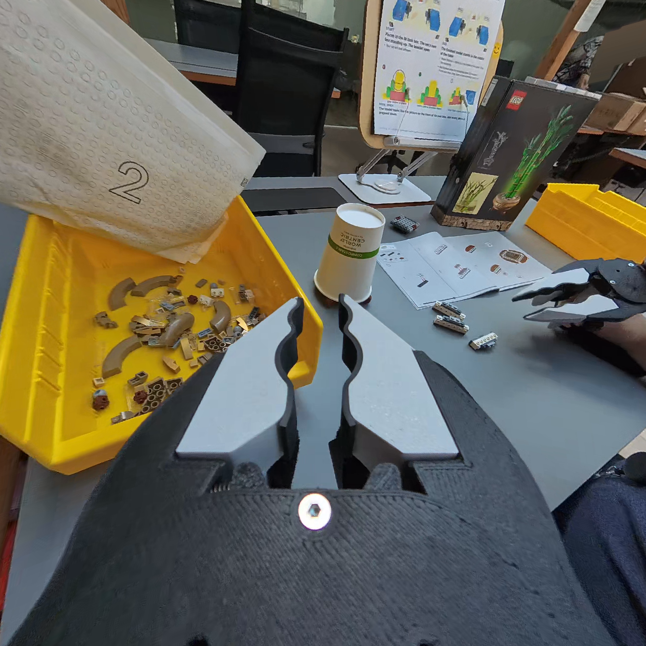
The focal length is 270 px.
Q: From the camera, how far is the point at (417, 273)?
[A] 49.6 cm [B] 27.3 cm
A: A
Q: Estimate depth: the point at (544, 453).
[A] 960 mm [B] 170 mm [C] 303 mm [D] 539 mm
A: C
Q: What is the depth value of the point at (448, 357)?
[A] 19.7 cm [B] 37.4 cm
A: B
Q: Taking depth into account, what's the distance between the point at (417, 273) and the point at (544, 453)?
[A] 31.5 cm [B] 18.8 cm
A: A
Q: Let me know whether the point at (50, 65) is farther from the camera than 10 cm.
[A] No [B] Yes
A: B
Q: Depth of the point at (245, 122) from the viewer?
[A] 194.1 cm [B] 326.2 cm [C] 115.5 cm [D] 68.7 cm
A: C
